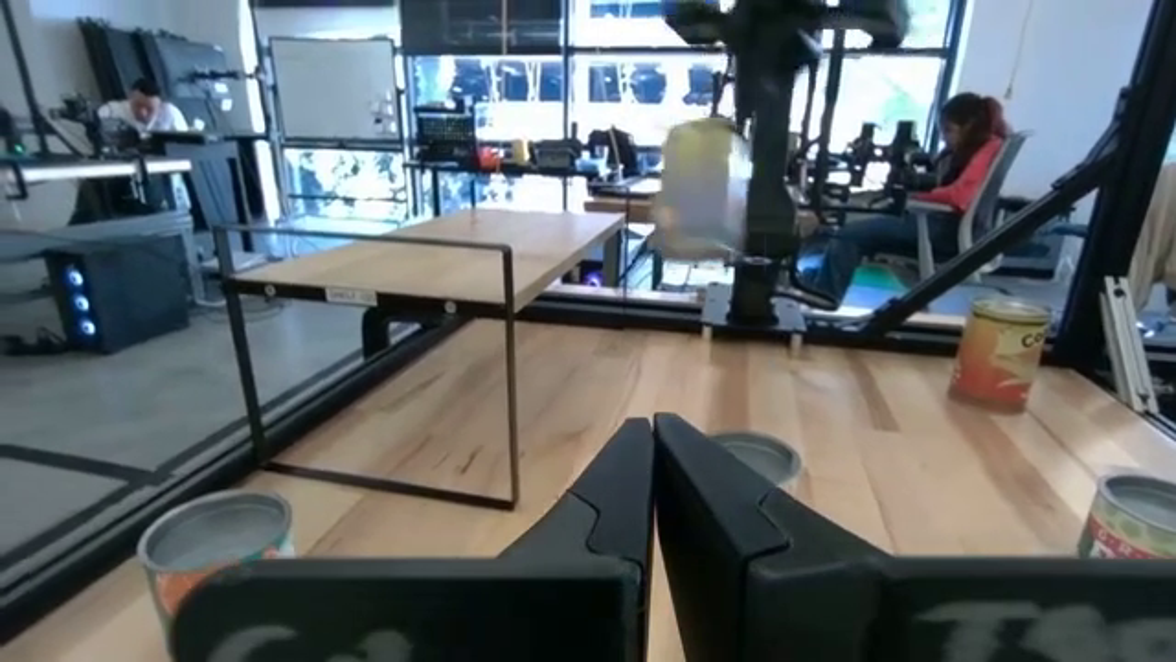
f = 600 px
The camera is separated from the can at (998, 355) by 0.572 metres.
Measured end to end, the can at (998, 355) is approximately 0.109 metres.
